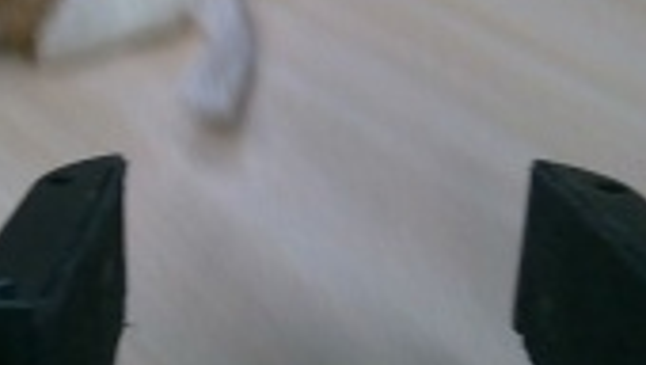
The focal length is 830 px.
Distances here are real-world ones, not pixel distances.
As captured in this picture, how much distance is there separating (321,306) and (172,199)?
0.03 m

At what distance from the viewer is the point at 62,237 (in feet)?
0.25

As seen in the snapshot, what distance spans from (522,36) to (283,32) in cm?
4.5

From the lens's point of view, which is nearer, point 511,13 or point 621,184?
point 621,184

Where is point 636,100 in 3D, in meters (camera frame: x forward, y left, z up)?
(0.152, -0.055, 0.015)

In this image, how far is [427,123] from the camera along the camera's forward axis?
148 mm

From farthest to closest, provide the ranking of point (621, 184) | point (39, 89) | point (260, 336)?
point (39, 89), point (260, 336), point (621, 184)

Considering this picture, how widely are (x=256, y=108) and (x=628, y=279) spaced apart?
8.4 cm

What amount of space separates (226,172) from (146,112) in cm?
2.0

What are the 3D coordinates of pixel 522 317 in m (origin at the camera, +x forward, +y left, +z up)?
(0.114, -0.026, -0.018)

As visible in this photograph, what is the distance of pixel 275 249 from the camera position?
0.14 metres

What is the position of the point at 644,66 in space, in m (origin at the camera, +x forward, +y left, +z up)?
(0.156, -0.058, 0.021)

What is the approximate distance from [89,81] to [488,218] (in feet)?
0.25

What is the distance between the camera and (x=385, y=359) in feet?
0.42

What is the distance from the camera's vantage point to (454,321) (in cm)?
13.0

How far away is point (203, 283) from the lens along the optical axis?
0.433ft

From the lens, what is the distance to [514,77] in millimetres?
154

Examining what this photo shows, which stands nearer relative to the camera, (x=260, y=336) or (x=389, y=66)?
(x=260, y=336)

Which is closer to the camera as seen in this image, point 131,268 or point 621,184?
point 621,184

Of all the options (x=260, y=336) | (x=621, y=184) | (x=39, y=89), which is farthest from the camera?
(x=39, y=89)

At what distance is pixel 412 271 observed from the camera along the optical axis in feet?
0.44

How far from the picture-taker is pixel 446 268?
13.5 centimetres

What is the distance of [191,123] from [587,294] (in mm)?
81
